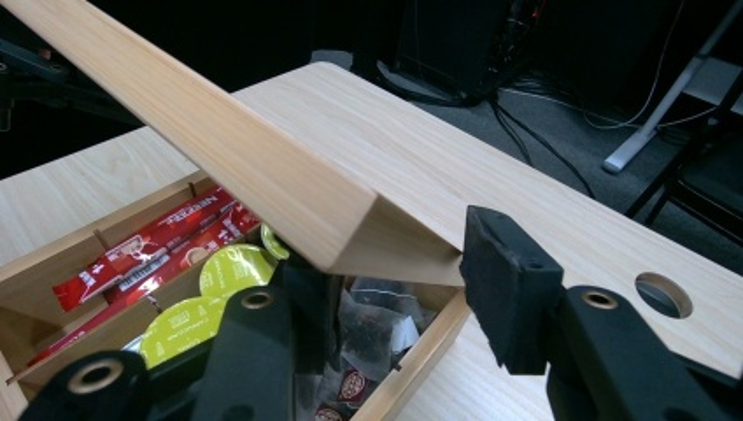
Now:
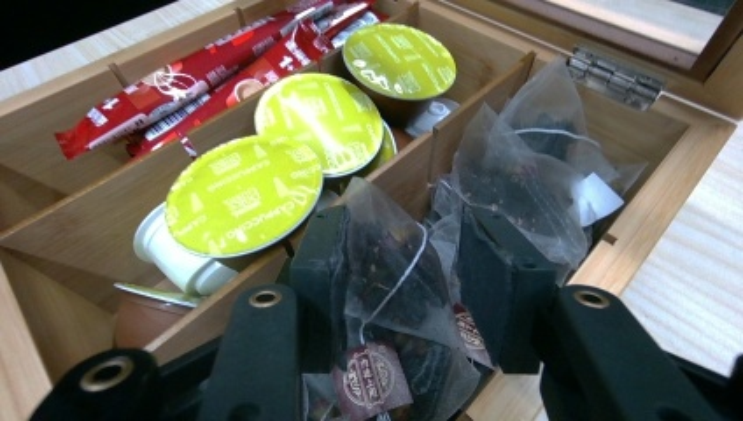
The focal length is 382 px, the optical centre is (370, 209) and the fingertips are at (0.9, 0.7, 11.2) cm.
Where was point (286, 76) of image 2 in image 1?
[222, 246]
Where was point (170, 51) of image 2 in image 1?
[139, 218]
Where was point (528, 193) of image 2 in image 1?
[365, 335]
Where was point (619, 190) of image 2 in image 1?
[419, 328]
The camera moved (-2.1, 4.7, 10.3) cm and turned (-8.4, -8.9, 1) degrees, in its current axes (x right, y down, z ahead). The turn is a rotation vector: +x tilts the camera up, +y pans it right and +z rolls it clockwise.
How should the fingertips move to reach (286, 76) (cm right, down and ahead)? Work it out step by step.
Same point in image 1: (222, 246)
Lens distortion: small
Without the rotation = (222, 246) rotated by (8.4, 8.9, -1) degrees = (288, 191)
Disparity in y = 191 - 76 = 115 px
Pixels from centre = 191 - 209 = -18 px
Depth = (focal length * move down - pixels from centre * move ahead) / disparity = (382 * 4.7 - (-18) * 10.3) / 115 = (1795.4 - (-185.4)) / 115 = 1980.8 / 115 = 17.2 cm
Right of the camera = (x - centre x) * depth / focal length = (286 - 370) * 17.2 / 382 = -3.8 cm
Down from the camera = (y - centre y) * depth / focal length = (76 - 209) * 17.2 / 382 = -6.0 cm
From the fingertips = (right, down, depth) - fingertips = (-3.8, -6.0, 17.2) - (0.9, 0.7, 11.2) = (-4.7, -6.7, 6.0) cm
If I closed now, would that point be between the fingertips? no
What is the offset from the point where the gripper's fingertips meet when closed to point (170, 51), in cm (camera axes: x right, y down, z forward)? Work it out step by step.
Same point in image 1: (139, 218)
Lens distortion: small
Without the rotation = (139, 218) rotated by (8.4, 8.9, -1) degrees = (212, 166)
Disparity in y = 166 - 51 = 115 px
Pixels from centre = 166 - 209 = -43 px
Depth = (focal length * move down - pixels from centre * move ahead) / disparity = (382 * 4.7 - (-43) * 10.3) / 115 = (1795.4 - (-442.9)) / 115 = 2238.3 / 115 = 19.5 cm
Right of the camera ~ -10.3 cm
Down from the camera ~ -8.2 cm
From the fingertips = (right, down, depth) - fingertips = (-10.3, -8.2, 19.5) - (0.9, 0.7, 11.2) = (-11.2, -8.9, 8.3) cm
If I closed now, would that point be between the fingertips? no
